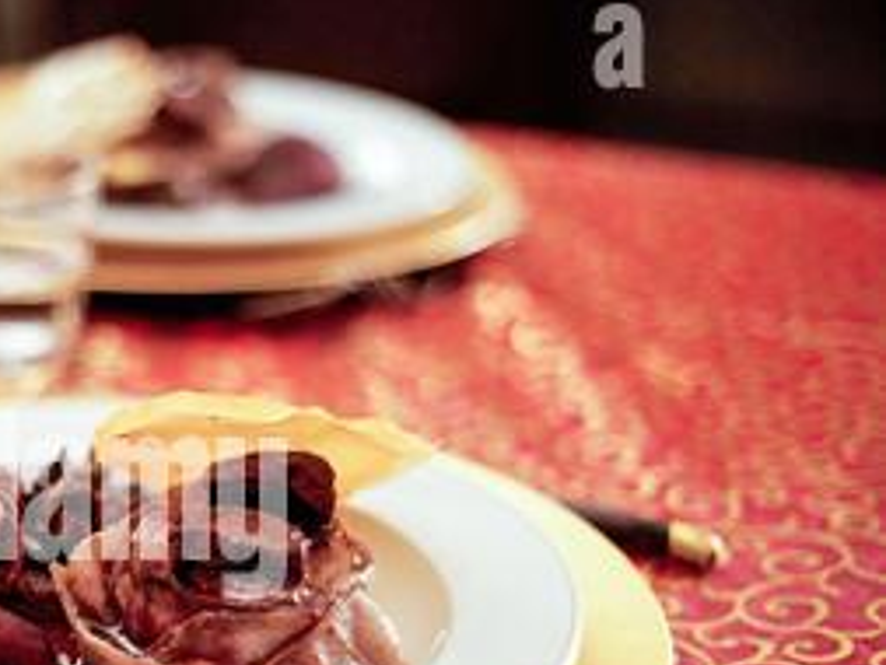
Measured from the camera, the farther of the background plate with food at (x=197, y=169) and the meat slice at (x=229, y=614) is the background plate with food.
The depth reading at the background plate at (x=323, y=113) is 1.4 m.
